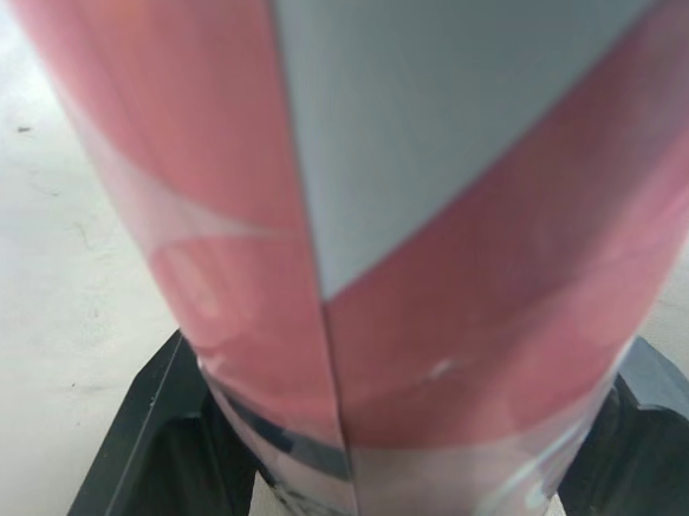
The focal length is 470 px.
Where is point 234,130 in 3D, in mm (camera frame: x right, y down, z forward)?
(-12, -14, 51)

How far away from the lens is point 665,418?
60mm

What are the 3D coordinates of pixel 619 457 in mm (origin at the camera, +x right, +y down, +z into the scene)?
(38, 28, 63)

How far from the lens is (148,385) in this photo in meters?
0.067

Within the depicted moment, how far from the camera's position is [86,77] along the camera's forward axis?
64 millimetres

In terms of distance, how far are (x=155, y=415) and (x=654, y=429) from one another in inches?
2.63

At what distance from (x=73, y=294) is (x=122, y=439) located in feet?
0.288

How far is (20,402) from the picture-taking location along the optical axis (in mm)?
111

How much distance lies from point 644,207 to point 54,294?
14.4 cm

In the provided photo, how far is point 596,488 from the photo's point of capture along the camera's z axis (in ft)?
0.216

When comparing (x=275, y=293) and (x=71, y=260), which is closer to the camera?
(x=275, y=293)

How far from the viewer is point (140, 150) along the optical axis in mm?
62

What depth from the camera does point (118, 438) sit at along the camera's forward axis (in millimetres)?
61

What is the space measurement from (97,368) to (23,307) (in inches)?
1.39

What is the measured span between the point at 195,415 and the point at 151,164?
1.32 inches

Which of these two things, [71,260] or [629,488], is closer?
[629,488]

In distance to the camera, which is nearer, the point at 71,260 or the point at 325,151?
the point at 325,151

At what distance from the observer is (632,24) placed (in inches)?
1.85

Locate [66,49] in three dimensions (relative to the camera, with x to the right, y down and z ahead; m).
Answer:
(-0.039, -0.030, 0.065)

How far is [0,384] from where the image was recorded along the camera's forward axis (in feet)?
0.375
